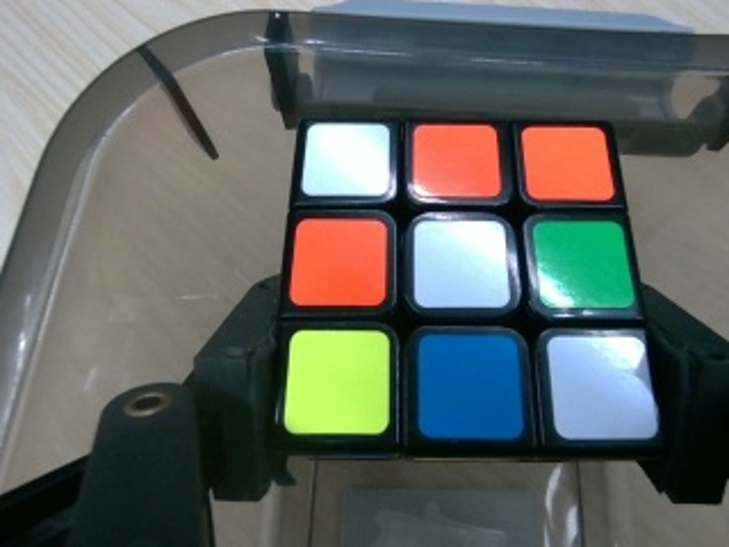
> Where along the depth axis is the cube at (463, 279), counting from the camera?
8 centimetres
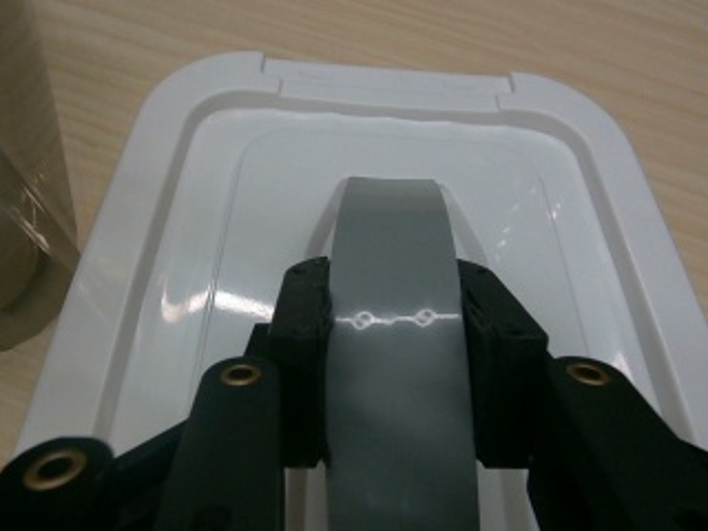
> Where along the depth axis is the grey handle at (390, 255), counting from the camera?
9 centimetres
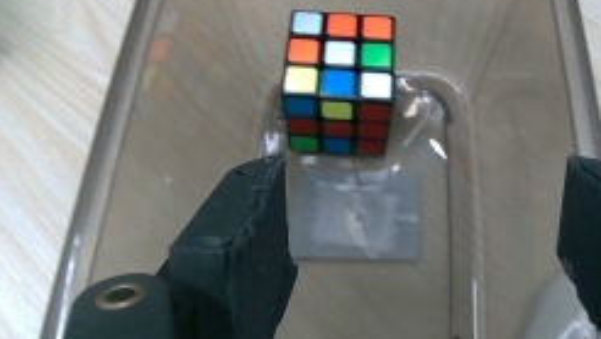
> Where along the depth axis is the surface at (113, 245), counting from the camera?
18 centimetres
